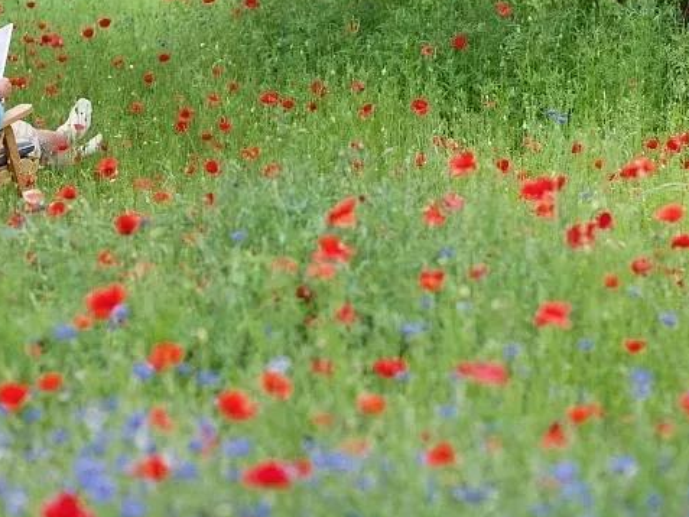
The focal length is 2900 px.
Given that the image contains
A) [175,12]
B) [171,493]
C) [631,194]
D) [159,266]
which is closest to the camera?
[171,493]

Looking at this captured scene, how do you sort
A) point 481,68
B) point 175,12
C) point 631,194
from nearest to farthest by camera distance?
1. point 631,194
2. point 481,68
3. point 175,12

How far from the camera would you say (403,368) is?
22.5 ft

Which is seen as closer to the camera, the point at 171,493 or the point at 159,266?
the point at 171,493

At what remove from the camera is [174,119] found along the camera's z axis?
632 inches

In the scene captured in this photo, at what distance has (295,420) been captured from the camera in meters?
7.29

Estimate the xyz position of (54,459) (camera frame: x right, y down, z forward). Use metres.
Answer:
(-0.69, 0.48, 6.92)

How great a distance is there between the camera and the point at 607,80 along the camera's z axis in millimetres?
15804

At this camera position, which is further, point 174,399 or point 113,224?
point 113,224

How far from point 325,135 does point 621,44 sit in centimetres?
204

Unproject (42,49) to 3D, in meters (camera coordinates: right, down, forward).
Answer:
(-2.04, -1.41, 19.59)

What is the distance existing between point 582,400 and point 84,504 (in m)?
2.01

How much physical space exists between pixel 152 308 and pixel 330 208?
1.78m

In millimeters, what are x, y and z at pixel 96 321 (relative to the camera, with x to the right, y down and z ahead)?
(-730, 185, 8529)

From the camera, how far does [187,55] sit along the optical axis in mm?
18566

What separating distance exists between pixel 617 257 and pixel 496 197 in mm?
1275

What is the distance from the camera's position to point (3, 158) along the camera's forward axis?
1359cm

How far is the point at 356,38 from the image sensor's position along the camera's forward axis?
57.7 feet

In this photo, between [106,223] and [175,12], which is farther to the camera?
[175,12]

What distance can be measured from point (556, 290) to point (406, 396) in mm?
1288

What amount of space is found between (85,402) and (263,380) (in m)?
1.60

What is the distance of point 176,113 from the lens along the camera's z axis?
16.2 m

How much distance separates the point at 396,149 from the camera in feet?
44.7
